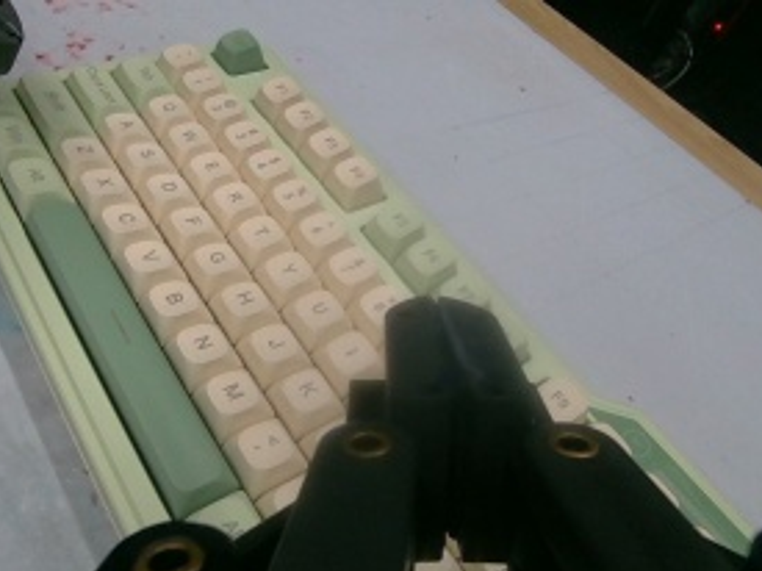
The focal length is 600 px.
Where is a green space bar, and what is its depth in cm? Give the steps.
Position in the image: (195, 478)
Edges: (98, 365), (154, 335)
Apparent span = √((154 − 98)² + (365 − 335)²) = 64 px
Physical span ≈ 1.7 cm
Depth = focal length × physical span / apparent span = 600 × 1.7 / 64 = 15.9 cm
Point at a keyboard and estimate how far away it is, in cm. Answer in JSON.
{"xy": [209, 242], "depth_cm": 20.4}
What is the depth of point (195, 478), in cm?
15.4
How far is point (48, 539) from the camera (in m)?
0.16
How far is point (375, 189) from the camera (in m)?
0.23
